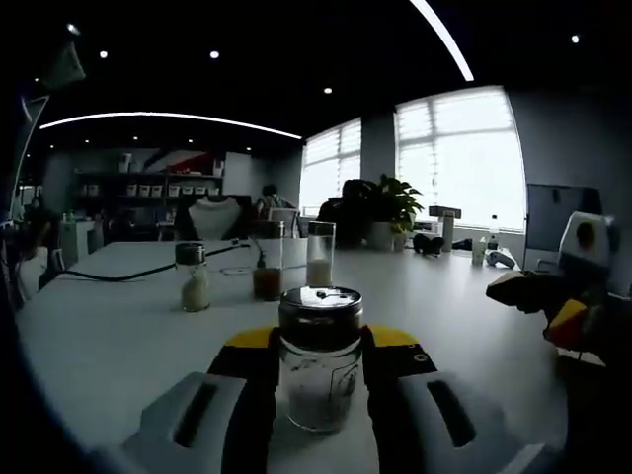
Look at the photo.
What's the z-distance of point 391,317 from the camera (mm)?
262 mm

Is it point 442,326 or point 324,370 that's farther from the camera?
point 442,326

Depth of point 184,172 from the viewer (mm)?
3872 mm

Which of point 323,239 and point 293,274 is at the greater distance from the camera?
point 293,274

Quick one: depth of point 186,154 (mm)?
3934 mm

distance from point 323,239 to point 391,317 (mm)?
190 mm

